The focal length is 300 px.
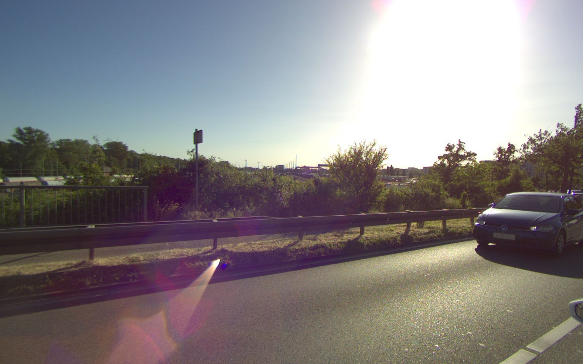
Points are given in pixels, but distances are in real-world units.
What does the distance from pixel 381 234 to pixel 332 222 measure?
1523 mm

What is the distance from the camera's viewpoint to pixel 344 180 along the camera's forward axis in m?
13.2

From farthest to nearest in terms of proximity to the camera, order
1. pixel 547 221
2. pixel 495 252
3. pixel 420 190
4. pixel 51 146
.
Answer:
pixel 420 190, pixel 51 146, pixel 547 221, pixel 495 252

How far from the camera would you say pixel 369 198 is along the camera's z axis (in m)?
13.2

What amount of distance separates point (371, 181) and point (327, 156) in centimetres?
229

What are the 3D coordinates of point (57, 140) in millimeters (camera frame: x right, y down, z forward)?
(-8779, -1571, 11091)

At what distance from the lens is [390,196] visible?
14.8m

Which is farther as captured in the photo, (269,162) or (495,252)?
(269,162)

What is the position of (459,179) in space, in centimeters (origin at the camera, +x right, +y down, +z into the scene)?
(1376, -39, 2474)

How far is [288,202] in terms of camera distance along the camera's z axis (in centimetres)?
1028

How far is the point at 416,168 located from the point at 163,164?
1560cm

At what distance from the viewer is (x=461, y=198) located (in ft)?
61.7

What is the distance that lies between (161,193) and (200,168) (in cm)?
140

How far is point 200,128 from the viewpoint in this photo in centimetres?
826

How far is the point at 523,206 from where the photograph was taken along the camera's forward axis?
7529mm

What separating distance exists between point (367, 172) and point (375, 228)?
4.85m

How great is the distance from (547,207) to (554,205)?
0.29 metres

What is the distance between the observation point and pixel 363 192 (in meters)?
12.6

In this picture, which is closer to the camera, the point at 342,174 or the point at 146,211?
the point at 146,211

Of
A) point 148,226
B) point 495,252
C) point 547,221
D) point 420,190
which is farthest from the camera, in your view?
point 420,190

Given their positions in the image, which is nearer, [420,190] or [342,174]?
[342,174]

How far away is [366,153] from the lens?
46.0 feet

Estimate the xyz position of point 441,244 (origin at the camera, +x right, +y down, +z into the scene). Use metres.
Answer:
(3.67, 1.43, 7.43)
